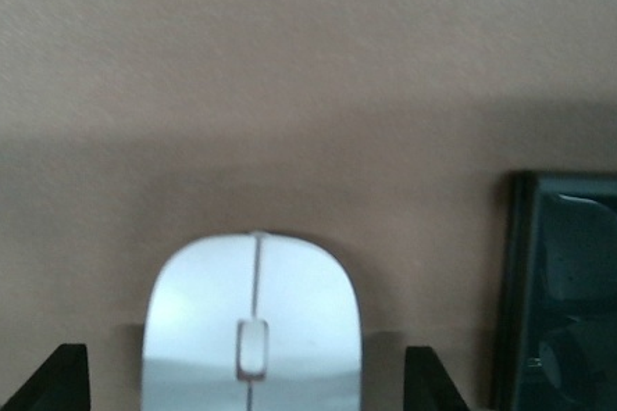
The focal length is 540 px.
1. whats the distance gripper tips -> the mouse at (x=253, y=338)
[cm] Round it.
It's 4 cm.
